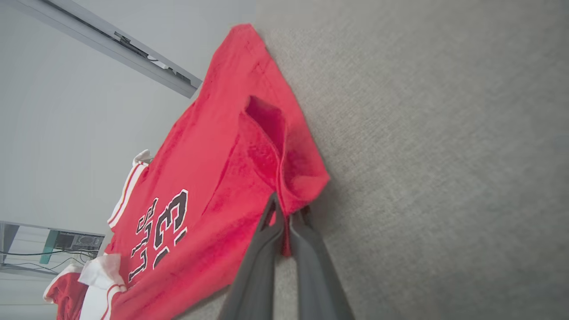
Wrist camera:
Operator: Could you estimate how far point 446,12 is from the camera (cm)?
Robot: 10.3 cm
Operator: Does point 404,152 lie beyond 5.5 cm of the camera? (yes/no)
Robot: Yes
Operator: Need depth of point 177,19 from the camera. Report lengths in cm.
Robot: 52.7 cm
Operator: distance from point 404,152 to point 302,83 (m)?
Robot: 0.092 m
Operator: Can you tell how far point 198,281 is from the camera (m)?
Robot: 0.143 m
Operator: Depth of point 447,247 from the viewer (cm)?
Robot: 7.5 cm
